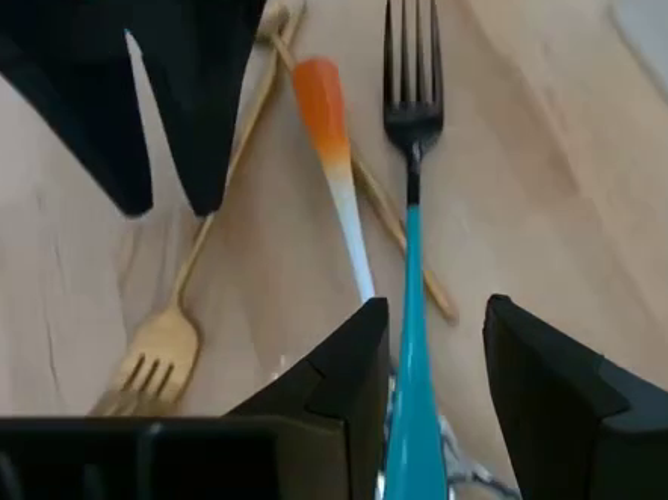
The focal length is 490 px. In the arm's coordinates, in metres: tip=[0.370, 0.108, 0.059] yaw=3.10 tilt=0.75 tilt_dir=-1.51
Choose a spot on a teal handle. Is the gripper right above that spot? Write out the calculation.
Teal handle: at (414, 453)
Where the gripper would land: (444, 358)
Gap right in the image ≈ -0.011 m
Gap up in the image ≈ -0.031 m
Image right, in the arm's axes = (cos(yaw), sin(yaw)) = (cos(3.10), sin(3.10)) = (-0.999, 0.042)
Image up, in the arm's axes = (-sin(yaw), cos(yaw)) = (-0.042, -0.999)
Move = gap right * image right + gap up * image up = -0.011 * (-0.999, 0.042) + (-0.031) * (-0.042, -0.999) = (0.012, 0.031) m
Target = tip + move = (0.370, 0.108) + (0.012, 0.031) = (0.382, 0.139) m
Distance to move = sqrt(0.012^2 + 0.031^2) = 0.033 m
Lined up (within 0.02 m)? 0.033 >= 0.02, so no
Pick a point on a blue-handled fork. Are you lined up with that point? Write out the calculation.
Blue-handled fork: at (414, 114)
Where the gripper would land: (444, 358)
Gap right in the image ≈ -0.009 m
Gap up in the image ≈ 0.101 m
Image right, in the arm's axes = (cos(yaw), sin(yaw)) = (cos(3.10), sin(3.10)) = (-0.999, 0.042)
Image up, in the arm's axes = (-sin(yaw), cos(yaw)) = (-0.042, -0.999)
Move = gap right * image right + gap up * image up = -0.009 * (-0.999, 0.042) + 0.101 * (-0.042, -0.999) = (0.005, -0.101) m
Target = tip + move = (0.370, 0.108) + (0.005, -0.101) = (0.375, 0.007) m
Distance to move = sqrt(0.005^2 + (-0.101)^2) = 0.101 m
Lined up (within 0.02 m)? 0.101 >= 0.02, so no
